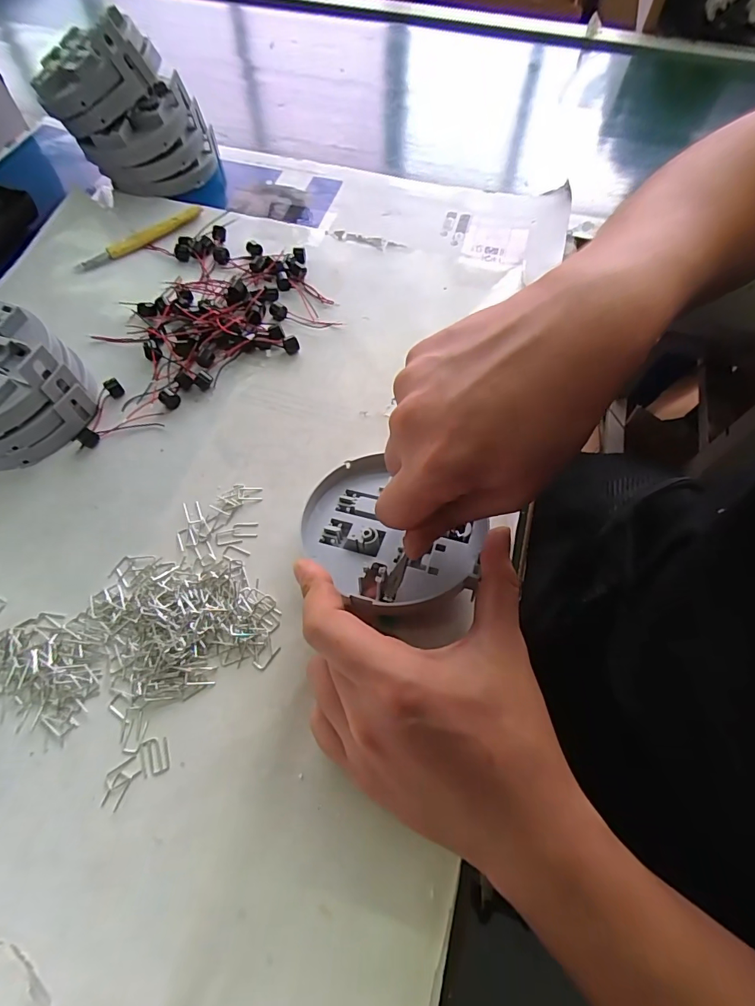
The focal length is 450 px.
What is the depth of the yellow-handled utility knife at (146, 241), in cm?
39.3
